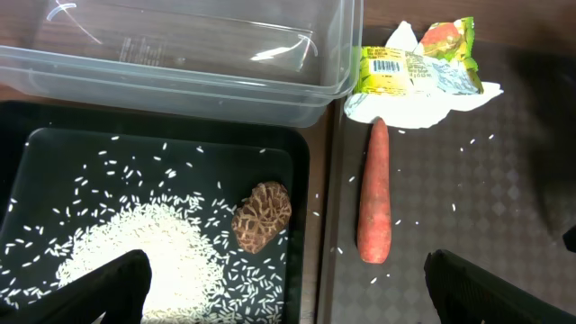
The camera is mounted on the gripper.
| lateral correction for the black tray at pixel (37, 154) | left |
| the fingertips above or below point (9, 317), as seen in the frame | above |
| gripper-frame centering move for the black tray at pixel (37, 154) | left: 9.1 inches; down: 1.5 inches |
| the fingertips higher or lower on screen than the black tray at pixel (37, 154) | lower |
